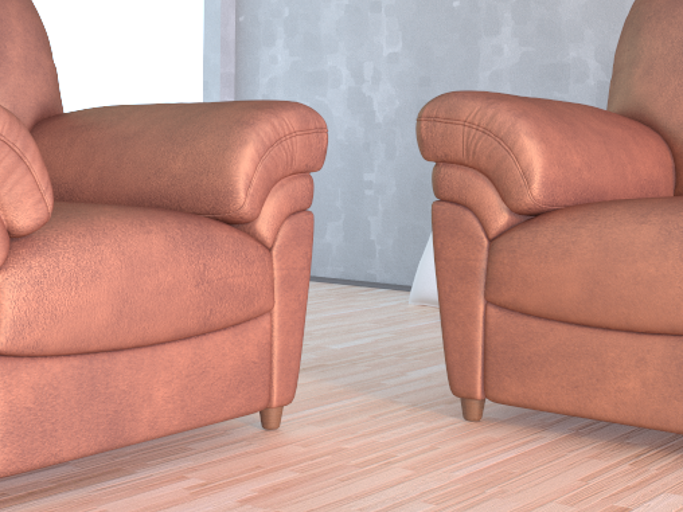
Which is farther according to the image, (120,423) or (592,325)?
(592,325)

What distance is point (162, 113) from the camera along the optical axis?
2338 millimetres

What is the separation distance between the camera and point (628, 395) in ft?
7.00

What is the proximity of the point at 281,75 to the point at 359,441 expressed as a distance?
2866mm

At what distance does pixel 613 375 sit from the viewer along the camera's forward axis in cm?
215

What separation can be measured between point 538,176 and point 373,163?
2394 millimetres

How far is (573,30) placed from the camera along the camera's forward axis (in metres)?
4.04

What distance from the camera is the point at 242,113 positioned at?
218cm

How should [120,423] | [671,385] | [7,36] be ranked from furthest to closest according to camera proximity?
[7,36], [671,385], [120,423]

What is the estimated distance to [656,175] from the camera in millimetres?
2635

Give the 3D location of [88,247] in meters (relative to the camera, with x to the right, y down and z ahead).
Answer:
(-0.39, -0.01, 1.82)

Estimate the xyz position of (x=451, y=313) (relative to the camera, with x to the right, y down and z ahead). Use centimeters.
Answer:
(22, 11, 235)

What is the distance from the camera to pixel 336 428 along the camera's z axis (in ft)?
7.54

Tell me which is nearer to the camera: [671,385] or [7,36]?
[671,385]

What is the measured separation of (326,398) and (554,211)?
664 millimetres

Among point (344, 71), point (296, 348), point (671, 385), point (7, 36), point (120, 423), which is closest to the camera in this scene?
point (120, 423)

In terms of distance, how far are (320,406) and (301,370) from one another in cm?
40

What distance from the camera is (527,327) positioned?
2.25 metres

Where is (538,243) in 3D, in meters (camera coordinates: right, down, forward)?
(0.36, -0.02, 2.21)

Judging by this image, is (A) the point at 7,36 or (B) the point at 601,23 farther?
(B) the point at 601,23

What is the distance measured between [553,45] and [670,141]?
1423 millimetres

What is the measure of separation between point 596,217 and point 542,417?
18.9 inches

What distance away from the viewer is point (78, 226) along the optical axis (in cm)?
185
